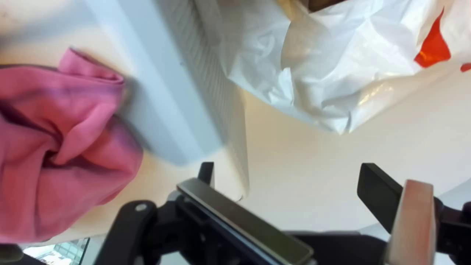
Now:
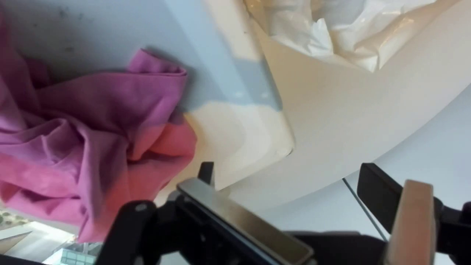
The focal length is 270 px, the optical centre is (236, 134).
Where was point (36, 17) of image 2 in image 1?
out of view
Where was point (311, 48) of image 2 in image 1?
[272, 95]
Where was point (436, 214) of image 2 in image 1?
on the gripper
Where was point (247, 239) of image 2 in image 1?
on the gripper
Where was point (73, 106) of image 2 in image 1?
out of view
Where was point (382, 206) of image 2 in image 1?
on the gripper
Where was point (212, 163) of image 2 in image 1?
on the gripper
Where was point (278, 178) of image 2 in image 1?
hidden
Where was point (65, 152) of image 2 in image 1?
out of view
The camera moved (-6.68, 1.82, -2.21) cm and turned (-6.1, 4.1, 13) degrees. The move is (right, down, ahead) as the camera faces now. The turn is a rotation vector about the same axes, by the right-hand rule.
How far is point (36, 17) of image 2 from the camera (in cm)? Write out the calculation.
In image 1: out of view, so can't triangulate
Depth by eye ~ 15.3 cm
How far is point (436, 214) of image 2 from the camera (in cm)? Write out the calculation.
In image 1: it moves with the camera, so can't triangulate
Depth by eye ~ 10.4 cm
